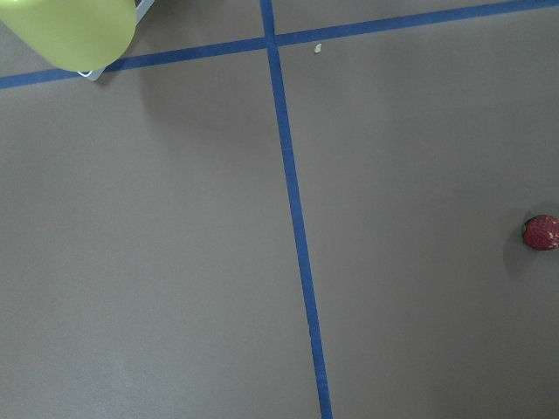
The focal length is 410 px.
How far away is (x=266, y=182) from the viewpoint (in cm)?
35.9

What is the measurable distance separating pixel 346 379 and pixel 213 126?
0.844 ft

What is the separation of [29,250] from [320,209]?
26.2cm

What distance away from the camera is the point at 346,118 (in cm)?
35.6

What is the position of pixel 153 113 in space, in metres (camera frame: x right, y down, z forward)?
(-0.110, -0.086, 0.354)

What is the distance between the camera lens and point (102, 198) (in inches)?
14.11

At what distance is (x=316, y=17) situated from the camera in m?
0.351

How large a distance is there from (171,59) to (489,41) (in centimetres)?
27.7

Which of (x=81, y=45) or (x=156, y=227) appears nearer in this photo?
(x=81, y=45)

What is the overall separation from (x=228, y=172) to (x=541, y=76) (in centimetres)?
28.8

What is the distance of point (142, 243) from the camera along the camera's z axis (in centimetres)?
36.1

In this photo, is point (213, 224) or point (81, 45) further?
point (213, 224)

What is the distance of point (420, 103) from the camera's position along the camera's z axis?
35.6cm

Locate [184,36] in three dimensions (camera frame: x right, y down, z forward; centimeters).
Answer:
(-8.2, -15.2, 35.1)

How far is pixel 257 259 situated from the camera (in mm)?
363

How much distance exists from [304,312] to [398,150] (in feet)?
0.549

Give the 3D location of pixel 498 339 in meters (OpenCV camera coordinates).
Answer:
(0.199, 0.116, 0.369)

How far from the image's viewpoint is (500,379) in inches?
14.63

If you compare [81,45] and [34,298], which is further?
[34,298]

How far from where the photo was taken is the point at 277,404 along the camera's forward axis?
37.1 cm

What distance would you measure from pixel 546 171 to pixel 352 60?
0.199 m
